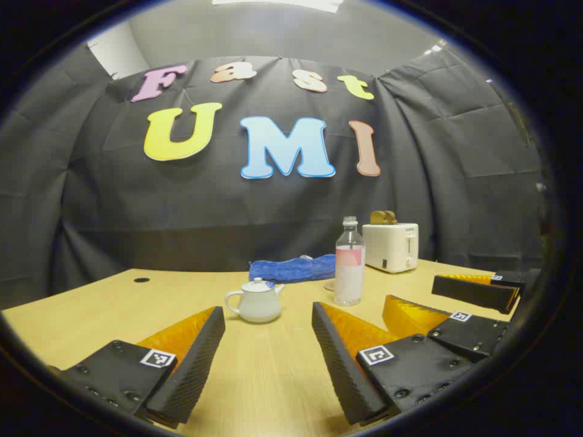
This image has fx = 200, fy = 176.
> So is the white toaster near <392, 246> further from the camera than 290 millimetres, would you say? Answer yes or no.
yes
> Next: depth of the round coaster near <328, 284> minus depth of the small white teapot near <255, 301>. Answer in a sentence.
Seen from the camera, the round coaster near <328, 284> lies further off than the small white teapot near <255, 301> by about 202 millimetres.
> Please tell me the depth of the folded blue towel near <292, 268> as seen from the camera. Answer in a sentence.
The folded blue towel near <292, 268> sits 600 millimetres from the camera.
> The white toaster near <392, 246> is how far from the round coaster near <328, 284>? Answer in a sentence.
A straight line from the round coaster near <328, 284> to the white toaster near <392, 246> would be 232 millimetres long.
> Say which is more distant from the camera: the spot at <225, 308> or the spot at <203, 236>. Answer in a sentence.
Comparing the spot at <203, 236> and the spot at <225, 308>, the more distant object is the spot at <203, 236>.
